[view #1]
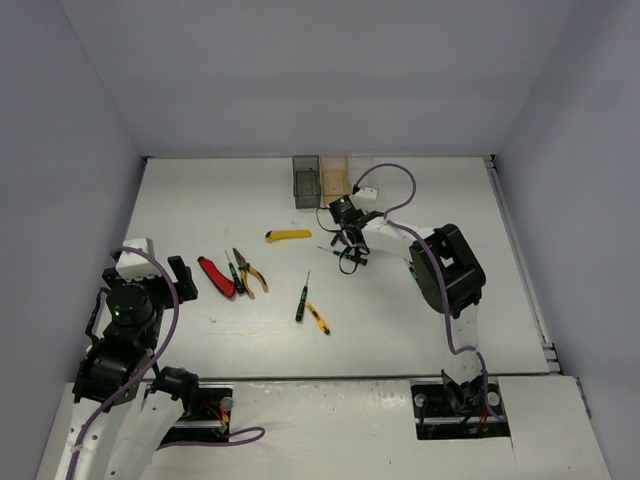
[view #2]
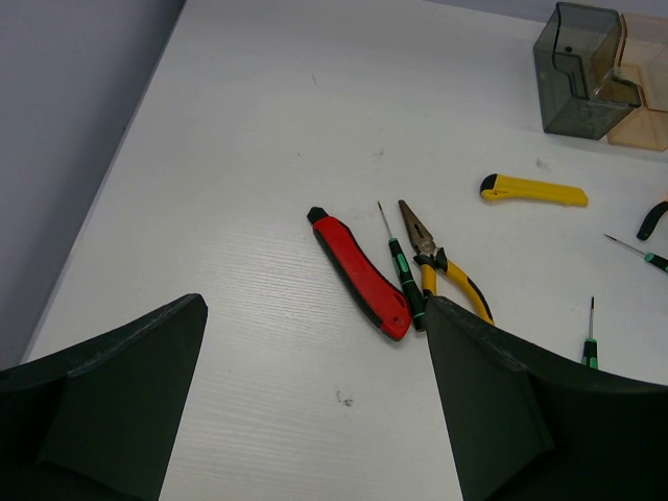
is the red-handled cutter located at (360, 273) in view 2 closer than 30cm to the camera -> no
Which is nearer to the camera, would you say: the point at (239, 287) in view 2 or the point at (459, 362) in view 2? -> point at (459, 362) in view 2
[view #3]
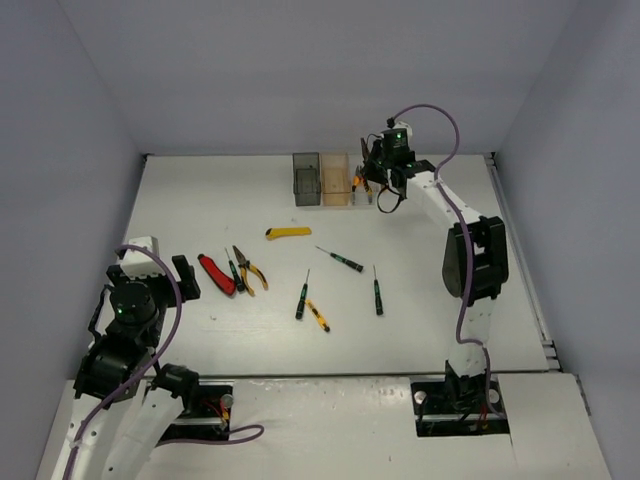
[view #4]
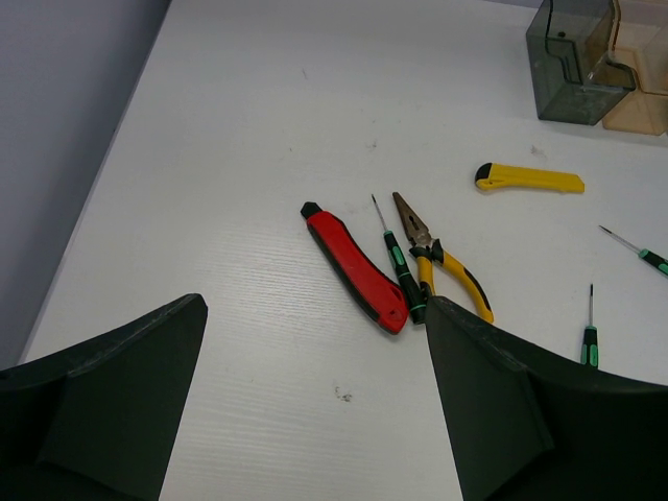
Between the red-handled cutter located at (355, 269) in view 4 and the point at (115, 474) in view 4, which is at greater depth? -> red-handled cutter located at (355, 269) in view 4
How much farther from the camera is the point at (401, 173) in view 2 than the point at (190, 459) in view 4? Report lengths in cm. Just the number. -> 12.5
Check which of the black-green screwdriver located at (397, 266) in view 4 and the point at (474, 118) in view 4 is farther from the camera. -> point at (474, 118) in view 4
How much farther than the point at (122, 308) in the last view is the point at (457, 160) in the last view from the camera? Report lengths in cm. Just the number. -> 8.4
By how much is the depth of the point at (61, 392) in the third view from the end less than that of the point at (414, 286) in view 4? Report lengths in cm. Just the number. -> 30.7
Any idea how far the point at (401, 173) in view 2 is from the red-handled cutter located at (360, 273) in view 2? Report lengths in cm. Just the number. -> 14.3
